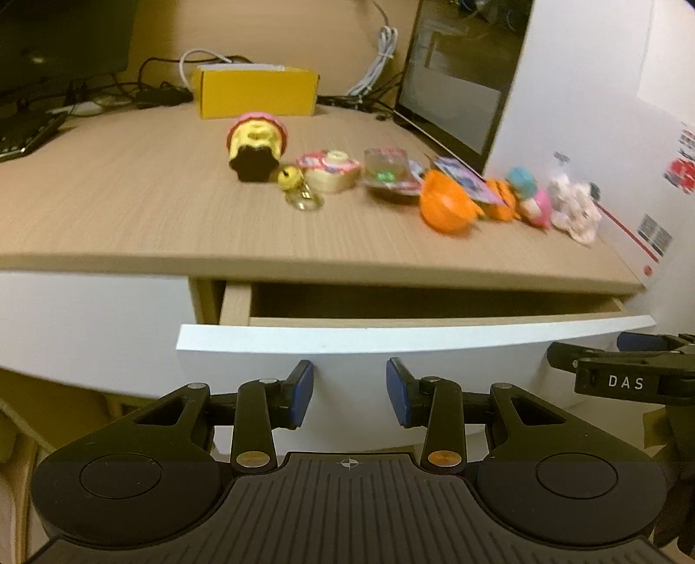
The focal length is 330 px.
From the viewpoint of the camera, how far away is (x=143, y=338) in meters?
0.174

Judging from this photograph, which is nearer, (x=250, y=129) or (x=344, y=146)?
(x=250, y=129)

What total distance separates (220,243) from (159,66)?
48.5 centimetres

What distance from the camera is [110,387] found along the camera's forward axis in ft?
0.656

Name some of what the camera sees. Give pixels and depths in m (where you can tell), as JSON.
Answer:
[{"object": "big white carton", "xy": [608, 109]}, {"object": "orange shell", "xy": [448, 204], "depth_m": 0.224}, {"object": "yellow box", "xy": [256, 93], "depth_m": 0.362}, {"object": "keyboard", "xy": [22, 135]}, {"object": "yellow-and-pink plush", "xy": [256, 145], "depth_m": 0.213}, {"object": "laptop screen", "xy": [461, 83], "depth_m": 0.310}]

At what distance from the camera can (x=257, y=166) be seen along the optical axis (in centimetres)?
22.5

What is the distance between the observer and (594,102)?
24.5cm

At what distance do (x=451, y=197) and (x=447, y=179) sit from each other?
0.020m

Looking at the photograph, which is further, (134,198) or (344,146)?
(344,146)

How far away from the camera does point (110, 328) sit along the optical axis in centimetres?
16.5

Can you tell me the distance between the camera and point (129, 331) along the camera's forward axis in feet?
0.554

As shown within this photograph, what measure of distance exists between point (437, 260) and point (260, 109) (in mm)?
331

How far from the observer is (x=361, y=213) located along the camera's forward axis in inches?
9.00

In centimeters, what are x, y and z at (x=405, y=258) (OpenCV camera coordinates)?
(3.9, -2.1, 19.9)

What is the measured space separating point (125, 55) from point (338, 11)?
369 mm

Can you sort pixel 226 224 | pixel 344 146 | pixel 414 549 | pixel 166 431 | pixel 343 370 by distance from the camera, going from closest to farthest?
pixel 414 549
pixel 166 431
pixel 343 370
pixel 226 224
pixel 344 146

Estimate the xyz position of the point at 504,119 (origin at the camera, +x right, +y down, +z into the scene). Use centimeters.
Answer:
(15.7, -16.7, 25.7)

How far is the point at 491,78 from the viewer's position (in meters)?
0.260
